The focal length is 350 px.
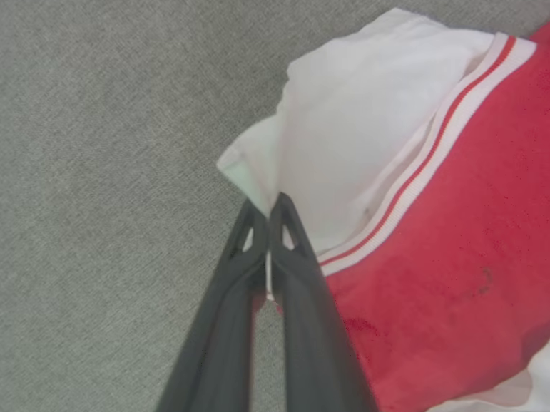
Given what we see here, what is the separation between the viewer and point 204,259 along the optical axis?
18.8 centimetres

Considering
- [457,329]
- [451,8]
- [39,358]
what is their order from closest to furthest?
[451,8]
[457,329]
[39,358]

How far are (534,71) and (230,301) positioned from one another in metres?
0.184

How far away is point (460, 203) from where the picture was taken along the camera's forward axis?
174 millimetres

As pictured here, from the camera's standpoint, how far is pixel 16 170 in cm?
18.7

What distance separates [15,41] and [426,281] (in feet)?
0.820

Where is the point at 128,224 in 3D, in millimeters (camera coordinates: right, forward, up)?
(-77, 187, -10)

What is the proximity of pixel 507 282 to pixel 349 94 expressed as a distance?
0.429 ft

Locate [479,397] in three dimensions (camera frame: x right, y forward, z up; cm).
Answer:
(11.3, 19.2, -10.6)

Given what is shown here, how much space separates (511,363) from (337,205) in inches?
5.27

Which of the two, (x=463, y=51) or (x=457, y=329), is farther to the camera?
(x=457, y=329)

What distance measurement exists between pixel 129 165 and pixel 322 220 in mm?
104

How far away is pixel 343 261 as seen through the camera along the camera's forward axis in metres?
0.181

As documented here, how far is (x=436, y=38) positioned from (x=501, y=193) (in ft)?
0.282

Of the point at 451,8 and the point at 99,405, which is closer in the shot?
the point at 451,8

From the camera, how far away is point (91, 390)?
0.207 meters

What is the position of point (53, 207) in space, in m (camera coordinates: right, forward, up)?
(-0.118, 0.188, 0.000)

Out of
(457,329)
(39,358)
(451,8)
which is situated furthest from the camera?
(39,358)

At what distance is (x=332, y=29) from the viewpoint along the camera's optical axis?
0.535 feet

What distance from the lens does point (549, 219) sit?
6.94 inches

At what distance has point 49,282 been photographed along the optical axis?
0.642 ft

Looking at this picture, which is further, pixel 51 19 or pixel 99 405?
pixel 99 405

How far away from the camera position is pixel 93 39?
173mm
